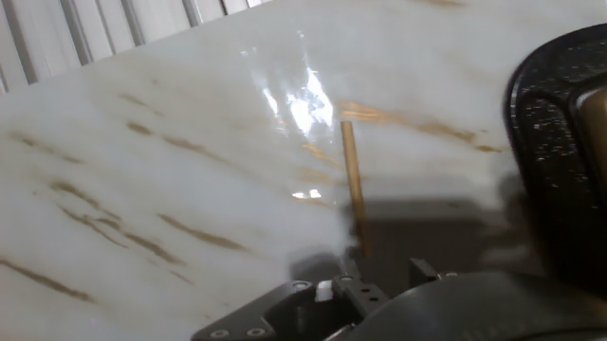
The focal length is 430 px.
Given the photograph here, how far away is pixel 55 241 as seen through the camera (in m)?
0.332

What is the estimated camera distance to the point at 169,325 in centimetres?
32.9

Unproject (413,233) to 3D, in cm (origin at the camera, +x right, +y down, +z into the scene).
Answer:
(7.7, 4.6, 31.8)

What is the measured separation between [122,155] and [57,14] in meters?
0.119

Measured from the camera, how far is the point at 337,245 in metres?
0.321

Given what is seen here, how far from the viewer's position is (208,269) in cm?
32.6

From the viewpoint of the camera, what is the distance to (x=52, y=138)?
0.330m

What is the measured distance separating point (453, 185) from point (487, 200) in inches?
1.05

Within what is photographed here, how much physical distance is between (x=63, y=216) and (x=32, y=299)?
0.231 ft

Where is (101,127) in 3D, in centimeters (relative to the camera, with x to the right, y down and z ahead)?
(-15.8, -3.4, 32.7)

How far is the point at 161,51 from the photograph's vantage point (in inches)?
12.73

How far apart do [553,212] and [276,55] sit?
0.229 metres

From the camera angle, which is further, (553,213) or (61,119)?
(61,119)

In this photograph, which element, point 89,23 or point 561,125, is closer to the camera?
point 561,125

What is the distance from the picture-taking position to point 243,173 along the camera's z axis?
0.323m

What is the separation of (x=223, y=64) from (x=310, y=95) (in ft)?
0.227

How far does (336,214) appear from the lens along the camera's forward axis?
0.320 meters

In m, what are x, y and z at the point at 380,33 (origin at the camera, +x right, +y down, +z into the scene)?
(0.052, -0.102, 0.315)

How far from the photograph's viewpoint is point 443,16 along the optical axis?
1.025ft

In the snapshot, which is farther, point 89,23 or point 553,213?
point 89,23

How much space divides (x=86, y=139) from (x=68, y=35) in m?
0.081
